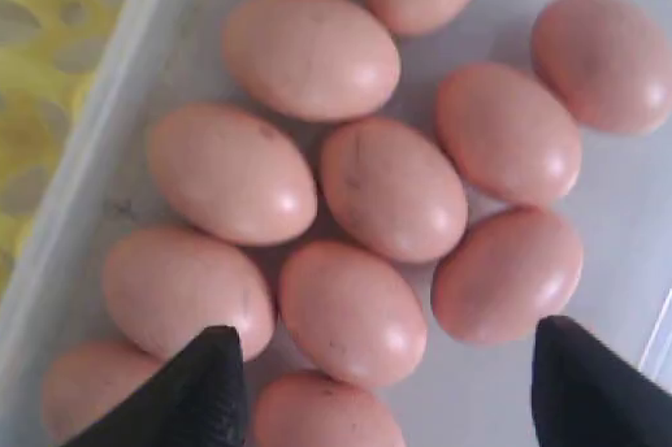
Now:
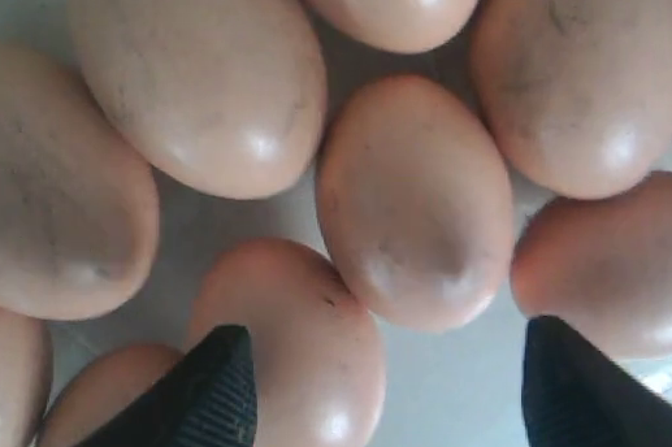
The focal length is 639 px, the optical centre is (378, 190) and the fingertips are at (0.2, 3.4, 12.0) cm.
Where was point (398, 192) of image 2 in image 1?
[324, 310]
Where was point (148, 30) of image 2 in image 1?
[151, 304]
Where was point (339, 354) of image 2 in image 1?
[349, 419]
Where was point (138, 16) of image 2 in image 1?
[143, 299]
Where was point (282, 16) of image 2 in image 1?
[215, 255]
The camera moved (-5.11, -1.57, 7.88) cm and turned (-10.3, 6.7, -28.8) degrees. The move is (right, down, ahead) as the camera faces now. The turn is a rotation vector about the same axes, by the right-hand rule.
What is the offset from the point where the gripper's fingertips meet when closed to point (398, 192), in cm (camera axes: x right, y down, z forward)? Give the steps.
In image 1: (324, 310)
Lens distortion: small
With the camera's turn undone = (324, 310) rotated by (10.3, -6.7, 28.8) degrees = (228, 140)
Disparity in x = 228 - 398 = -170 px
Pixels from centre = 228 - 378 = -150 px
Depth = (focal length * move right - pixels from centre * move ahead) / disparity = (639 * (-5.11) - (-150) * 7.88) / (-170) = (-3265.29 - (-1182)) / (-170) = -2083.29 / (-170) = 12.3 cm
Right of the camera = (x - centre x) * depth / focal length = (398 - 378) * 12.3 / 639 = 0.4 cm
Down from the camera = (y - centre y) * depth / focal length = (192 - 190) * 12.3 / 639 = 0.0 cm
Offset = (right, down, depth) - fingertips = (0.4, 0.0, 12.3) - (0.2, 3.4, 12.0) = (0.2, -3.4, 0.3) cm
Would closing now pinch that exact spot? no
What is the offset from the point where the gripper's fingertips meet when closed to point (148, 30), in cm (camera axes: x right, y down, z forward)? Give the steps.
In image 1: (151, 304)
Lens distortion: small
With the camera's turn undone = (151, 304) rotated by (10.3, -6.7, 28.8) degrees = (66, 47)
Disparity in x = 66 - 148 = -82 px
Pixels from centre = 66 - 378 = -312 px
Depth = (focal length * move right - pixels from centre * move ahead) / disparity = (639 * (-5.11) - (-312) * 7.88) / (-82) = (-3265.29 - (-2458.56)) / (-82) = -806.73 / (-82) = 9.8 cm
Right of the camera = (x - centre x) * depth / focal length = (148 - 378) * 9.8 / 639 = -3.5 cm
Down from the camera = (y - centre y) * depth / focal length = (30 - 190) * 9.8 / 639 = -2.5 cm
Offset = (right, down, depth) - fingertips = (-3.5, -2.5, 9.8) - (0.2, 3.4, 12.0) = (-3.7, -5.9, -2.2) cm
Would closing now pinch that exact spot? no
